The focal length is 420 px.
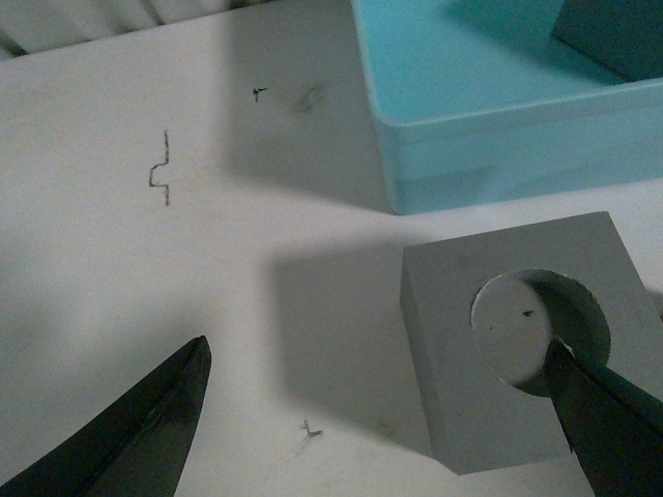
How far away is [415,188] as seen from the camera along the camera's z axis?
241 mm

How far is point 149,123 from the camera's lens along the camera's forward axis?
0.341 metres

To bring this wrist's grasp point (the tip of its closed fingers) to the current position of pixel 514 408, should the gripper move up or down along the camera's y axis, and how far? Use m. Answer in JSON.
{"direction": "down", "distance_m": 0.035}

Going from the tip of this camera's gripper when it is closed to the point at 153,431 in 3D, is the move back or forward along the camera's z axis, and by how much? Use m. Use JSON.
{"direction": "back", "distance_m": 0.027}

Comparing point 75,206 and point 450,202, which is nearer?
point 450,202

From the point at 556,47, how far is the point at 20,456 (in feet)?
1.531

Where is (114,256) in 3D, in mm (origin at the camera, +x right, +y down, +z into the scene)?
(-156, 1, 296)

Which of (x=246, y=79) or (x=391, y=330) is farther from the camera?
(x=246, y=79)

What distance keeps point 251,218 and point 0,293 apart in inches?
7.47

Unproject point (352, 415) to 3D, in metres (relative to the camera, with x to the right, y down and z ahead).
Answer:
(0.012, 0.091, 0.233)

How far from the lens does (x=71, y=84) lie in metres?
0.371

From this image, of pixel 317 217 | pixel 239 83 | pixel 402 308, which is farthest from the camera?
pixel 239 83

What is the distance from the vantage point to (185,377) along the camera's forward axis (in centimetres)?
8.6

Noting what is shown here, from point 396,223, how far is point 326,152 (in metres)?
0.078

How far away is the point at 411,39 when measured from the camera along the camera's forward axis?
1.111ft

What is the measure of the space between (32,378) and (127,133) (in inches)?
7.77

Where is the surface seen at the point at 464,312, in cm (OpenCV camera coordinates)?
(5.4, 2.3, 16.7)

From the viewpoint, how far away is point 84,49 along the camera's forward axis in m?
0.387

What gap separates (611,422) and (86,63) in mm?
461

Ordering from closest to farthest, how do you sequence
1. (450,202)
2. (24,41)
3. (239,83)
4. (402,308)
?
(402,308) < (450,202) < (239,83) < (24,41)

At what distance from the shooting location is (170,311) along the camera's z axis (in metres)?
0.273

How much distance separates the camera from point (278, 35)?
36.3 centimetres

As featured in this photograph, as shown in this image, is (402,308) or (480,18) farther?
(480,18)

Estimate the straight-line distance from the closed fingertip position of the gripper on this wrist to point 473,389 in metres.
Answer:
0.075

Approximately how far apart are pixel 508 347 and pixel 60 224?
320 mm

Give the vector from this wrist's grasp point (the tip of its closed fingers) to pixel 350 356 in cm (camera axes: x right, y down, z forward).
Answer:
(0.3, 4.0, 14.5)

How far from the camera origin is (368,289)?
0.262 meters
